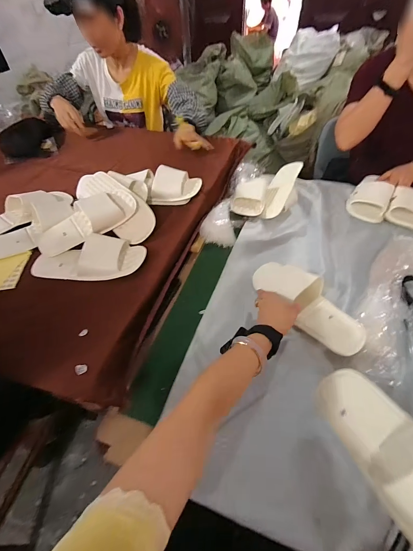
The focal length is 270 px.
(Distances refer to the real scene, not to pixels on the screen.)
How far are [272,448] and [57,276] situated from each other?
0.509m

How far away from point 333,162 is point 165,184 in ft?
3.216

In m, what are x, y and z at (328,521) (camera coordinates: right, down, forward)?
(0.174, 0.351, 0.384)

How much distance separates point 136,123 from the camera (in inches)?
47.13

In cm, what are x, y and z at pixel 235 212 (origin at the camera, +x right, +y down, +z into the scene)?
(8.5, -18.8, 80.2)

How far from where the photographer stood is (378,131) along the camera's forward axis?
1.061 m

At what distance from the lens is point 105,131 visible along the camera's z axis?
105.4cm

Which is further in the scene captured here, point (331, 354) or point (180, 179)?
point (180, 179)

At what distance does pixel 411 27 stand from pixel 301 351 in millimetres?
891

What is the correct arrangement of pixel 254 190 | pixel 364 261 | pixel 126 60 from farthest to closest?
pixel 126 60 > pixel 254 190 > pixel 364 261

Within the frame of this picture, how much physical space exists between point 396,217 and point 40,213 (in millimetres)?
966

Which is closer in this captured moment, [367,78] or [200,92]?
[367,78]

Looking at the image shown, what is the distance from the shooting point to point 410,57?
74.2cm

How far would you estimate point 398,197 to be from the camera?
0.810 metres

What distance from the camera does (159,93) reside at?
44.05 inches

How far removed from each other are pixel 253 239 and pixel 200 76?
188.4cm

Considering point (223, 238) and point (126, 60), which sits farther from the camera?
point (126, 60)

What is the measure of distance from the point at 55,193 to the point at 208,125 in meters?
1.833

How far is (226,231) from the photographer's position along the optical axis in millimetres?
773

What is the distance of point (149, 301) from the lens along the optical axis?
1.793ft

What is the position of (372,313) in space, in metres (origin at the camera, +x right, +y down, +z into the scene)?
(0.351, 0.081, 0.570)

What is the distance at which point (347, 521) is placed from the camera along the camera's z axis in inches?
15.00

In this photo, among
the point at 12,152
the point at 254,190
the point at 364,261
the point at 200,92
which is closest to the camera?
the point at 364,261
